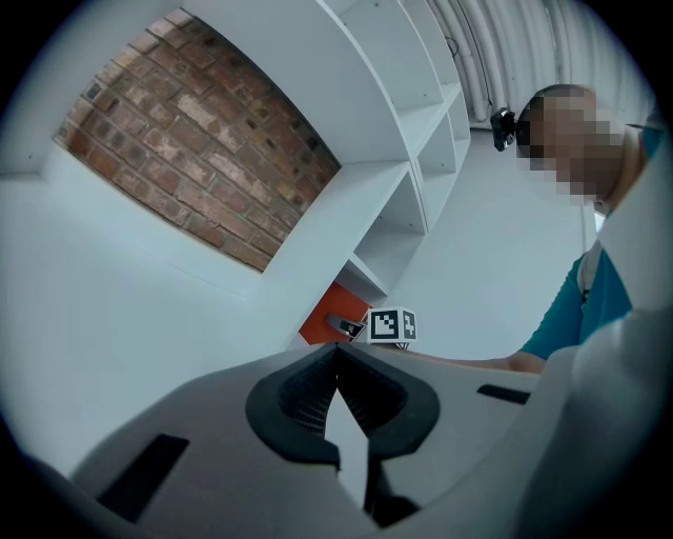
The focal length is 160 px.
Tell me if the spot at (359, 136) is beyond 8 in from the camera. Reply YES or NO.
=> YES
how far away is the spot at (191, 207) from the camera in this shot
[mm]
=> I'd say 317 mm.
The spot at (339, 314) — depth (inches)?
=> Estimated at 14.7 in.
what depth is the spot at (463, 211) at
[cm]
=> Around 69.6 cm.
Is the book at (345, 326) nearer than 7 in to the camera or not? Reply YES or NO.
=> NO
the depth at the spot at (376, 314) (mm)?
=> It's roughly 294 mm from the lens.
